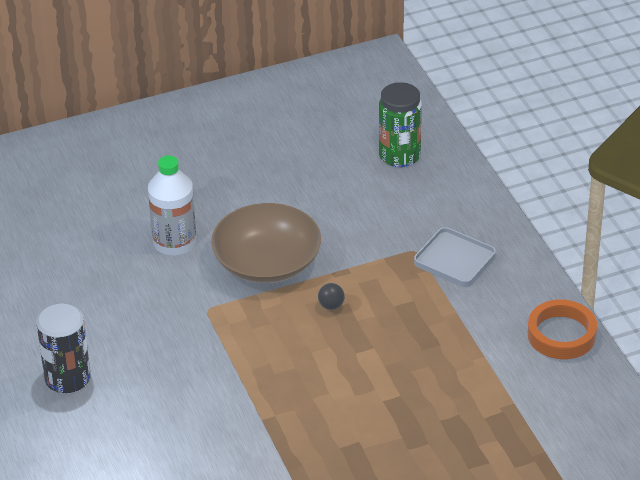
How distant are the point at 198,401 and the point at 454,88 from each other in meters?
2.032

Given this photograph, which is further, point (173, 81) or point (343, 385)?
point (173, 81)

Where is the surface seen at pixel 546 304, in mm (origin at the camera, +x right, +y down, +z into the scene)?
(331, 94, 3212)

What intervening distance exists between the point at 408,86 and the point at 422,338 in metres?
0.446

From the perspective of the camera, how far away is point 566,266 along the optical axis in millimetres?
4561

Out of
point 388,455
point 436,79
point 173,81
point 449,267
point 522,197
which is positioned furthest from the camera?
point 436,79

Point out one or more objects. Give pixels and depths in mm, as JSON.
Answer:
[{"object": "tray", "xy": [454, 257], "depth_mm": 3320}, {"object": "jar", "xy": [400, 124], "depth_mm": 3415}]

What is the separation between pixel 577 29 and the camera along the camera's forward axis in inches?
203.10

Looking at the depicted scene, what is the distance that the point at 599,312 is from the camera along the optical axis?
4459 millimetres

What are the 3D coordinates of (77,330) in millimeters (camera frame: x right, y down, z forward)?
(-337, 126, 3056)

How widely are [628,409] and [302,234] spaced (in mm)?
580

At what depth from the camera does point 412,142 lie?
3.447m

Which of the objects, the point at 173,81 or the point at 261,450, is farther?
the point at 173,81

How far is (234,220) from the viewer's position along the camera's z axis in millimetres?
3348

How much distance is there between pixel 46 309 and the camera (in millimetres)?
3081

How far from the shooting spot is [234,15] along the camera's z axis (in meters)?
3.582

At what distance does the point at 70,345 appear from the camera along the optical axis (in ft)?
10.047

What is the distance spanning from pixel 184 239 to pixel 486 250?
0.457m
